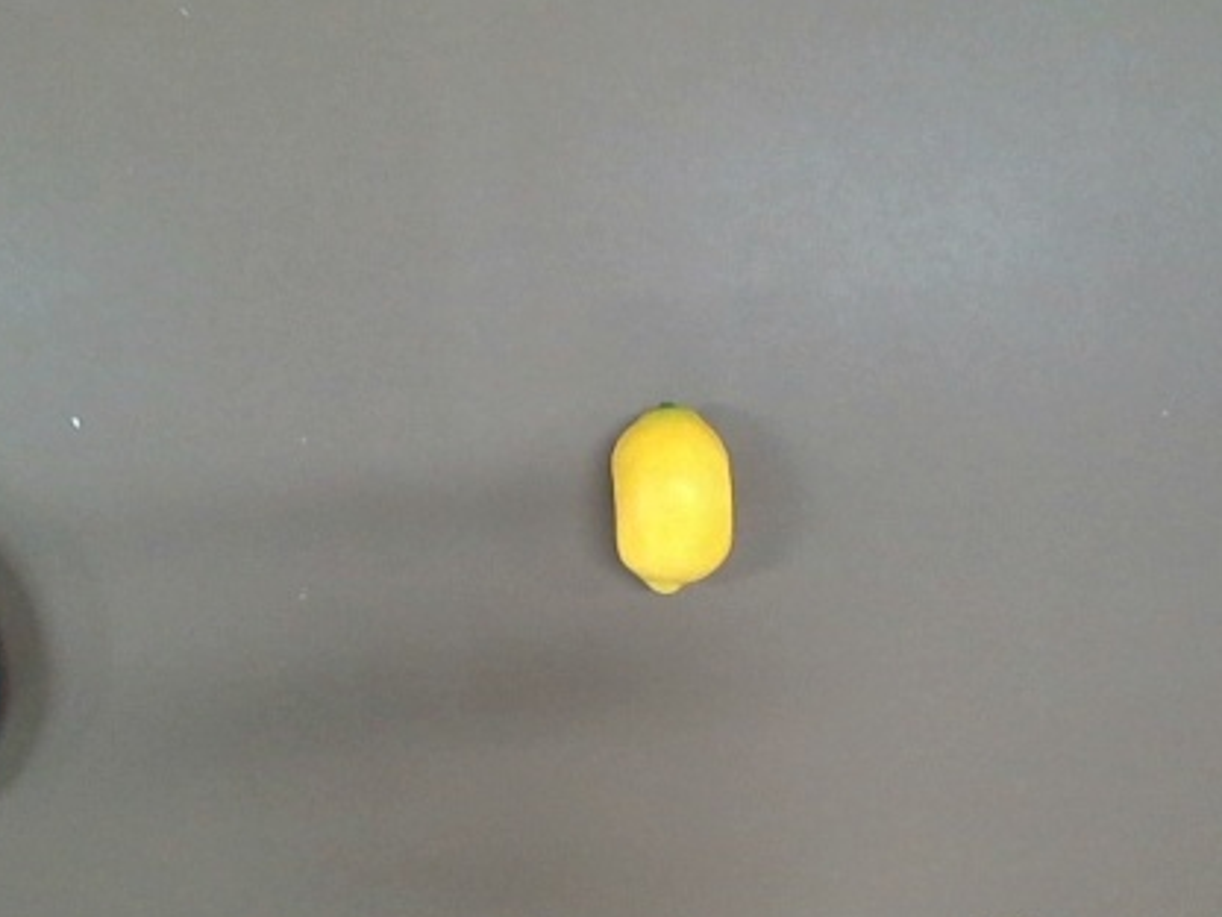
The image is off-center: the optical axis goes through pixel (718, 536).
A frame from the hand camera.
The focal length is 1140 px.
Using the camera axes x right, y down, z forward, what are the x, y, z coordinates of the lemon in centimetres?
(-2.4, -3.7, 53.5)

